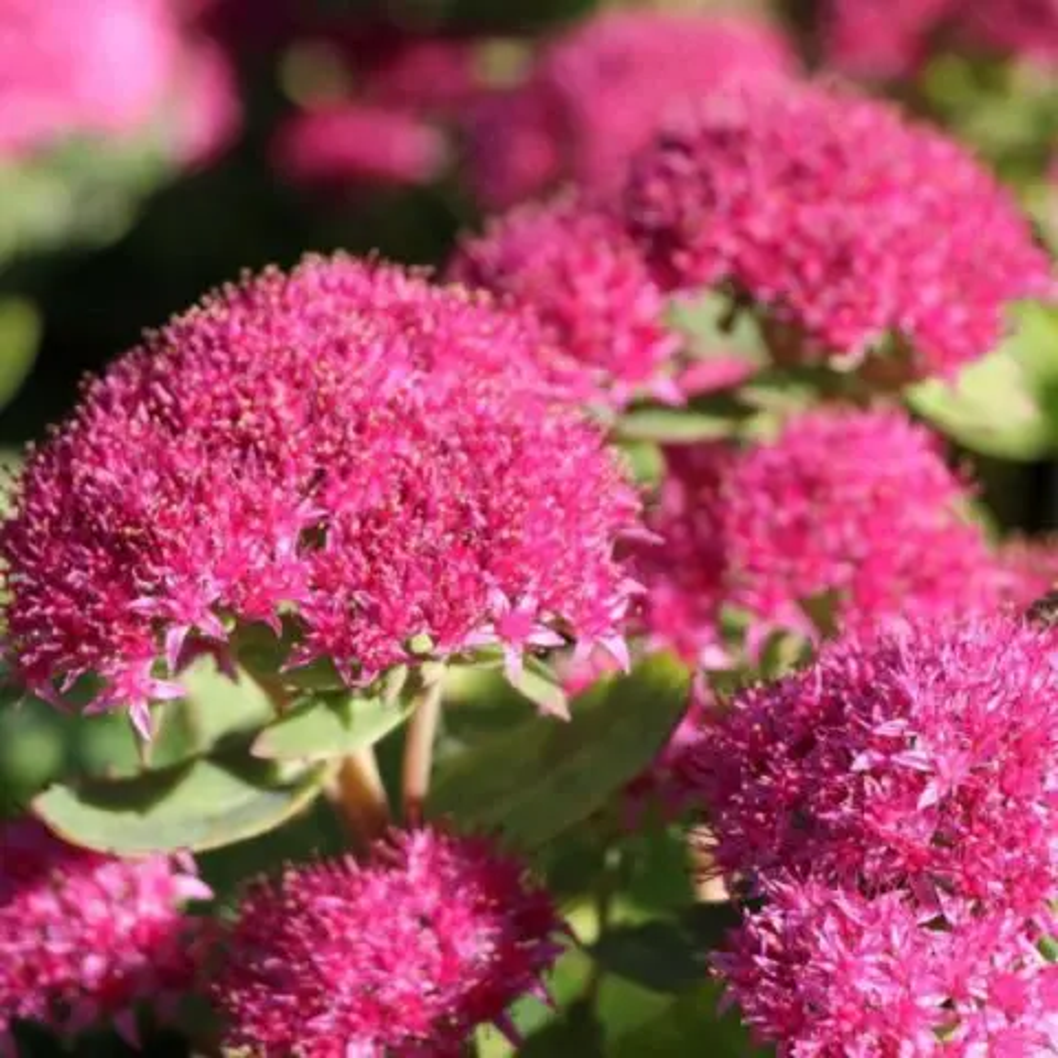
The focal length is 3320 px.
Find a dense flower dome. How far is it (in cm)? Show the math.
Location: (812, 532)
Edges: (644, 558), (962, 510)
Span in the image = √((962 − 644)² + (558 − 510)²) = 322 px
Actual span ≈ 5.7 cm
Distance = focal length × actual span ÷ span in the image = 3320 × 5.7 ÷ 322 = 58.8 cm
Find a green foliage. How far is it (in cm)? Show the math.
Location: (565, 759)
Edges: (457, 821), (688, 686)
Span in the image = √((688 − 457)² + (821 − 686)²) = 268 px
Actual span ≈ 4.4 cm
Distance = focal length × actual span ÷ span in the image = 3320 × 4.4 ÷ 268 = 54.5 cm
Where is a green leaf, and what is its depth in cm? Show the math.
Location: (179, 805)
Edges: (45, 821), (320, 787)
Span in the image = √((320 − 45)² + (821 − 787)²) = 277 px
Actual span ≈ 4.4 cm
Distance = focal length × actual span ÷ span in the image = 3320 × 4.4 ÷ 277 = 52.7 cm
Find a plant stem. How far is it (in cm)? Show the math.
Location: (419, 752)
Edges: (408, 825), (435, 679)
Span in the image = √((435 − 408)² + (825 − 679)²) = 148 px
Actual span ≈ 2.4 cm
Distance = focal length × actual span ÷ span in the image = 3320 × 2.4 ÷ 148 = 53.8 cm
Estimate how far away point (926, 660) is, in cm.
48.5
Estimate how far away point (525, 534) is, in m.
0.492
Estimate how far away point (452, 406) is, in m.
0.508
